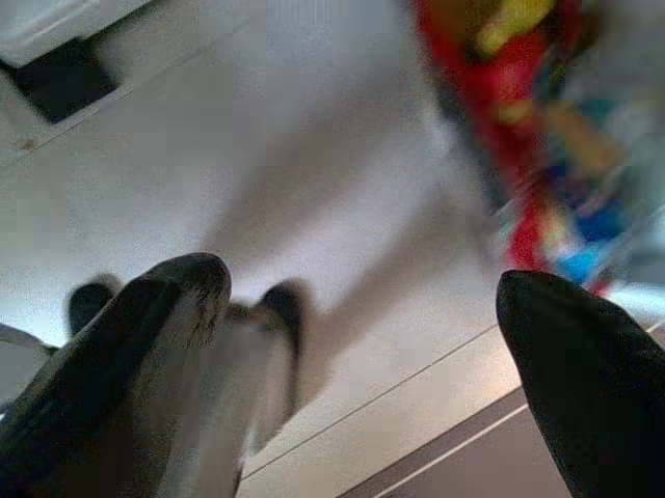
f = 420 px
### Could you work out the distance between the surface at (26, 308) and the surface at (414, 342)? In m, please. Tell me briefly.
From the surface at (26, 308) to the surface at (414, 342) it is 0.590 m.

### Could you work out the distance between the surface at (69, 42) and the surface at (43, 250)? In m, please. Tell me briefly.
From the surface at (69, 42) to the surface at (43, 250) it is 0.298 m.

### Could you work out the distance between the surface at (264, 109) and the surface at (330, 447)? In m, please. Tell me briefly.
From the surface at (264, 109) to the surface at (330, 447) it is 0.531 m.

### What distance is the surface at (52, 176) from the camera at? In m, please. Tell me briefly.
The surface at (52, 176) lies at roughly 0.618 m from the camera.

### Can you tell how far the surface at (69, 42) is from the camera? In m, please. Tell me briefly.
The distance between the lens and the surface at (69, 42) is 0.573 m.

### What depth does the camera see the surface at (43, 250) at? In m, please. Tell me briefly.
The surface at (43, 250) is at a depth of 0.627 m.

### How far from the camera would you say the surface at (26, 308) is? In m, please. Tell me briefly.
From where the picture was taken, the surface at (26, 308) is about 0.634 m away.

